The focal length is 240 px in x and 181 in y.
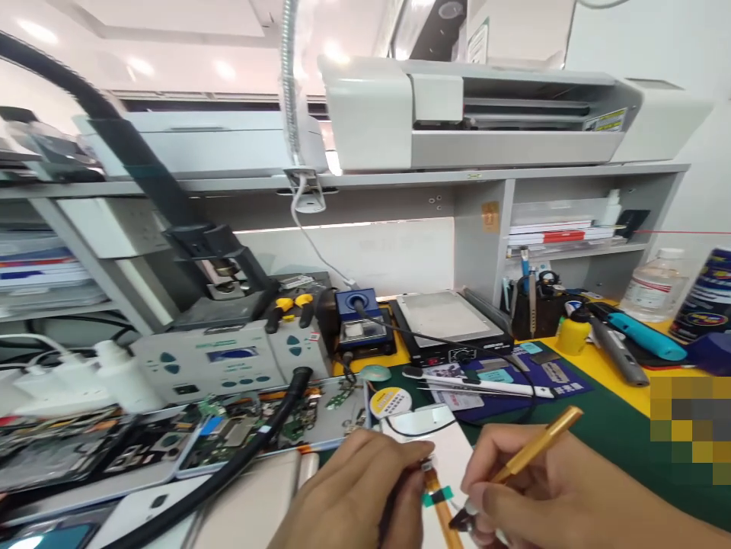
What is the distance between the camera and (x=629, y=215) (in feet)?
1.27

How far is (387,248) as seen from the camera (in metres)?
0.54

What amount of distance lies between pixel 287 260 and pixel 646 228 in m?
0.70

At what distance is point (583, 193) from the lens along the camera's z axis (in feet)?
1.38

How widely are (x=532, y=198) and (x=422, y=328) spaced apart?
0.40 meters

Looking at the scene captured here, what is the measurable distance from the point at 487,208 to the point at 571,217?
0.490ft

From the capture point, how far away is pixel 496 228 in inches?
13.95

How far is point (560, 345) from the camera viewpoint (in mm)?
337

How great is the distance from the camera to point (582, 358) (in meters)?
0.31

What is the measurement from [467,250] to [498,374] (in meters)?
0.31

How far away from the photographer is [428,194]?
48.7 centimetres

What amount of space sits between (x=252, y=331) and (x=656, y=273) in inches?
25.14

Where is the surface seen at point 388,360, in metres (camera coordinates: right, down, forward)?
(0.038, 0.180, 0.383)

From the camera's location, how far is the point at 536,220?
359mm

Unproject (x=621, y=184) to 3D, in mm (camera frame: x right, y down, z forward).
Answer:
(501, -237, 400)

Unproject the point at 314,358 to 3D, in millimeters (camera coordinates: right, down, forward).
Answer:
(-61, 140, 323)

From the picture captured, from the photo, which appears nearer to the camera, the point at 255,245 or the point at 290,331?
the point at 290,331

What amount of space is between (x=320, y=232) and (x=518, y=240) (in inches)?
14.20

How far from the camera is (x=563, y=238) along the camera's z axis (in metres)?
0.34
